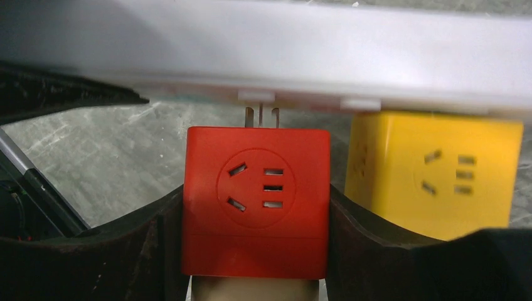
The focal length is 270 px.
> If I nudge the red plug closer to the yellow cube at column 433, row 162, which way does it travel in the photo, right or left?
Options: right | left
right
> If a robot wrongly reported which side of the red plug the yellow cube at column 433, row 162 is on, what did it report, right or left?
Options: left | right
left
